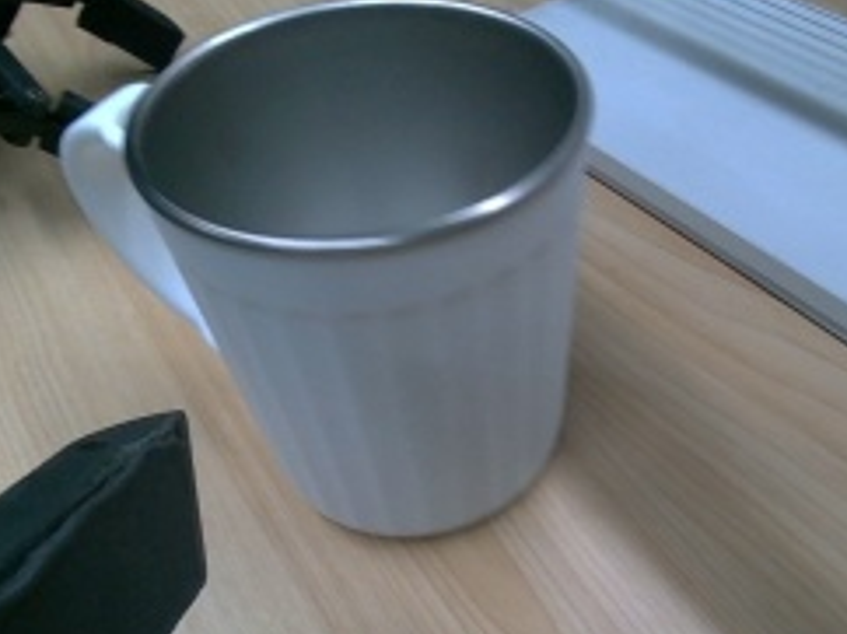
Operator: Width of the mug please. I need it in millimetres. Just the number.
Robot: 74
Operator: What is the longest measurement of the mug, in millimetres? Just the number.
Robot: 119
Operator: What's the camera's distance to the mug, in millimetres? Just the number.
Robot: 118
